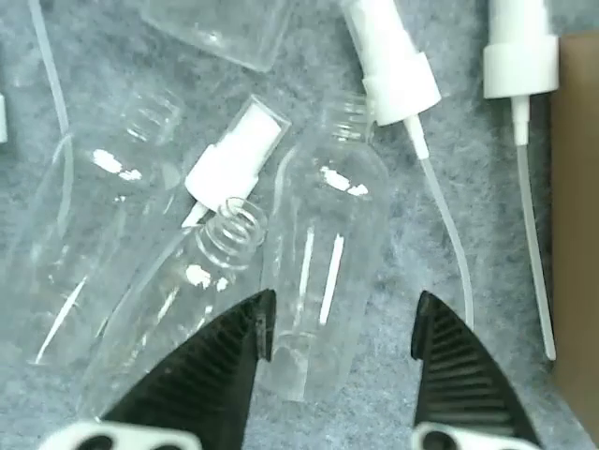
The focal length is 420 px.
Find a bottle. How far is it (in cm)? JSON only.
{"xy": [328, 227], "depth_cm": 17.4}
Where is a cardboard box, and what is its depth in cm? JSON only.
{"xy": [575, 103], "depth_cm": 13.9}
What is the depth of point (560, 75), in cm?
14.4
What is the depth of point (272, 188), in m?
0.169
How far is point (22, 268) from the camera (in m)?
0.185
